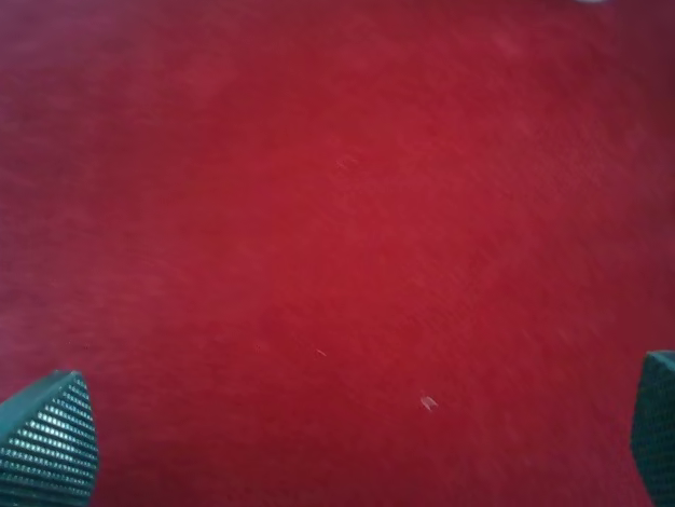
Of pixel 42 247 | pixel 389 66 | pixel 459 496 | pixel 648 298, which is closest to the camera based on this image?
pixel 459 496

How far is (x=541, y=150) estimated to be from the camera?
1.351ft

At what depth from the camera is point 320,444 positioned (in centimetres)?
33.6

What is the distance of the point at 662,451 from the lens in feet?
0.361

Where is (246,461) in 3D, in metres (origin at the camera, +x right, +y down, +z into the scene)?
(-0.046, 0.105, 0.334)

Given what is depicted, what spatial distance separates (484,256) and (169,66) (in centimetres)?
25.5

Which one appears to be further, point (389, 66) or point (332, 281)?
point (389, 66)

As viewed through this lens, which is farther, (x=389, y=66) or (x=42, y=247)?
(x=389, y=66)

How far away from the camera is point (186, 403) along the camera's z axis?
1.147 ft

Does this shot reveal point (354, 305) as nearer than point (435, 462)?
No

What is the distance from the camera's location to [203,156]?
424mm

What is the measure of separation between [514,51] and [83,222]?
0.304 metres

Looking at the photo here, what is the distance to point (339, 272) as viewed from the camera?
0.380 metres

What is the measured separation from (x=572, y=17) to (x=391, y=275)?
0.779ft

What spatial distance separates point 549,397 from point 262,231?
0.610ft

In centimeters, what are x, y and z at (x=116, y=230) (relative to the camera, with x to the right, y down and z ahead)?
(-13.3, -1.4, 40.1)

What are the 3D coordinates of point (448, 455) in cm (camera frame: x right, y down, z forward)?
(5.5, 10.1, 33.0)

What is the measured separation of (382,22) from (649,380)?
1.323 ft

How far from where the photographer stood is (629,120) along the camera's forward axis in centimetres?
41.9

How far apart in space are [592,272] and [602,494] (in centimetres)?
11.9

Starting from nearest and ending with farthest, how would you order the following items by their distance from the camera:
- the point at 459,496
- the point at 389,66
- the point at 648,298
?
the point at 459,496 → the point at 648,298 → the point at 389,66

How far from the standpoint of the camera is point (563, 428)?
33.2 cm

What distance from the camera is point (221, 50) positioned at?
46.7 cm
